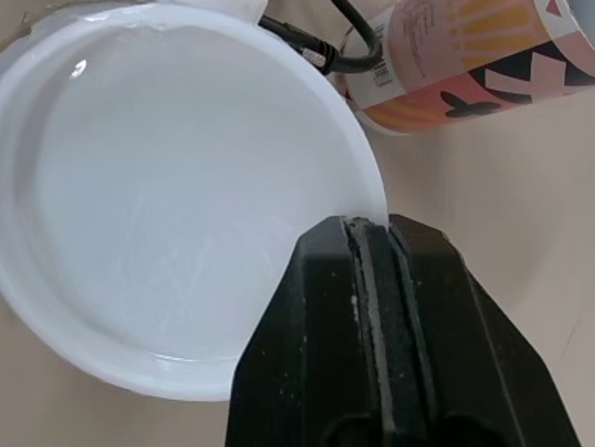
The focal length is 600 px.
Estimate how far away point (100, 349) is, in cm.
10.5
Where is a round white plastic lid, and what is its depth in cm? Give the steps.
Position in the image: (158, 150)
Endpoints: (32, 328), (284, 47)
Apparent size = sqrt((284 - 32)**2 + (328 - 47)**2) = 377 px
Physical size ~ 6.3 cm
Distance = focal length * physical size / apparent size = 600 * 6.3 / 377 = 10.0 cm
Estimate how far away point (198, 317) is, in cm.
11.1
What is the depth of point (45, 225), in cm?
10.3
